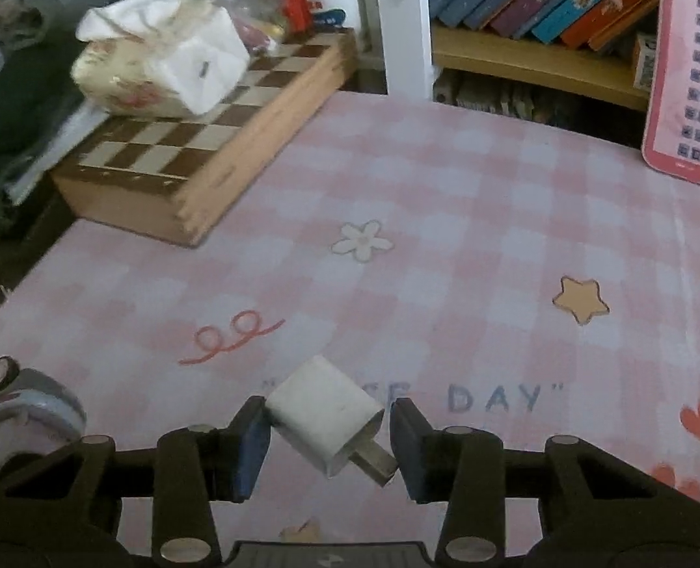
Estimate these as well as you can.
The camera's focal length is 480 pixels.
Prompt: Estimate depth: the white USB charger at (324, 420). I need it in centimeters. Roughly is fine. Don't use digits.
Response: thirteen centimetres

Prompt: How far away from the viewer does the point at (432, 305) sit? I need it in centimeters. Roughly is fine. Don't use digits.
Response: twenty-seven centimetres

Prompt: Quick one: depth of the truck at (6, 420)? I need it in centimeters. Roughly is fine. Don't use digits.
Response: twelve centimetres

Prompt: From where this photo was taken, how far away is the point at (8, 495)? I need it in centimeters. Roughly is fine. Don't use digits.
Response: six centimetres

